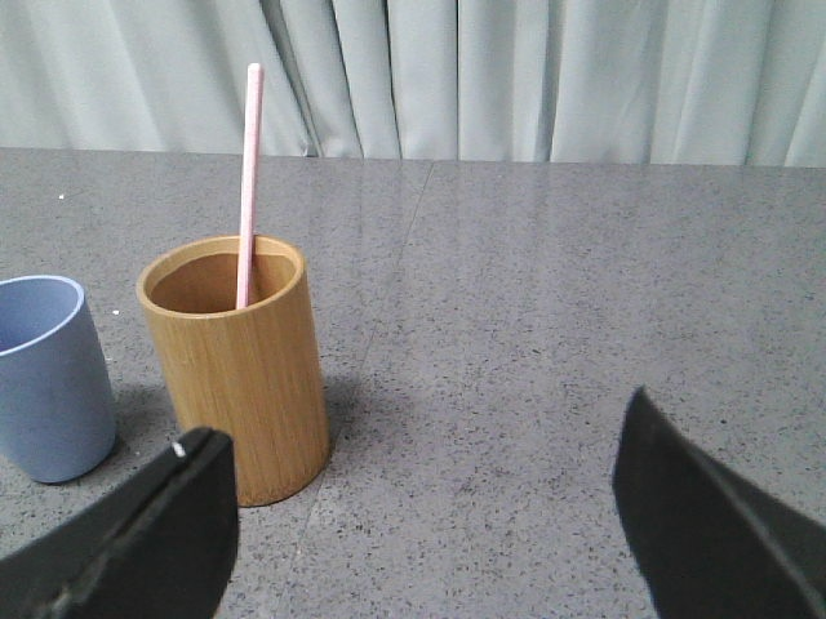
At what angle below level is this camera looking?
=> 35°
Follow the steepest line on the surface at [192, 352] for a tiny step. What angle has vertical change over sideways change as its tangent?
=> 90°
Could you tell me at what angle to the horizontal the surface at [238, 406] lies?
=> 89°
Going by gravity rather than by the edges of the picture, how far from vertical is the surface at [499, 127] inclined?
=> 2°
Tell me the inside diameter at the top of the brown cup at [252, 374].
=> 0.077 m
